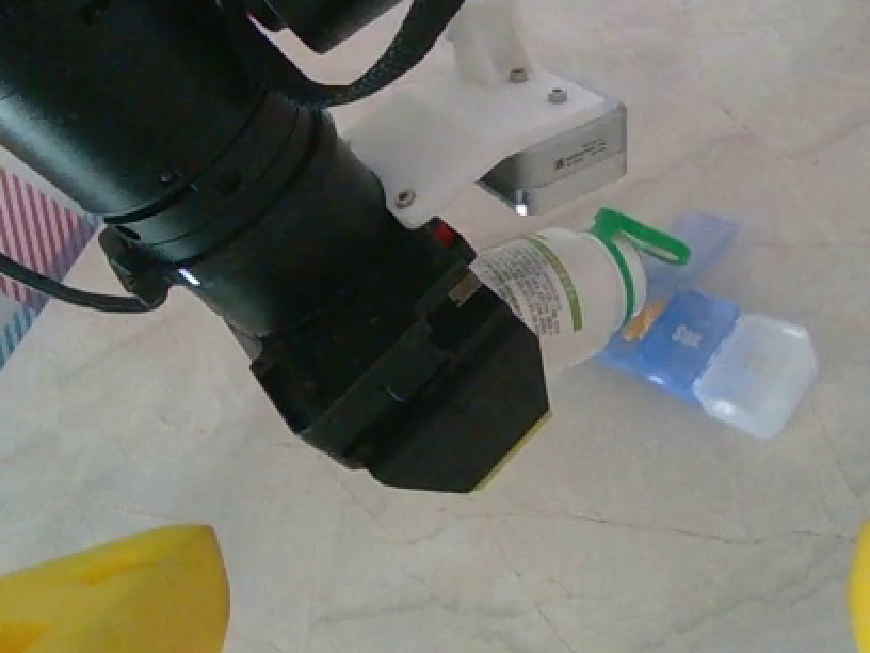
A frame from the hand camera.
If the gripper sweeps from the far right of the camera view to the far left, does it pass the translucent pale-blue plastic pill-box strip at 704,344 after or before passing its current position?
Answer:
Before
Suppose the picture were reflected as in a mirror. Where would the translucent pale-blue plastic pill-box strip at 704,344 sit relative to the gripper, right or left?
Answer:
Left
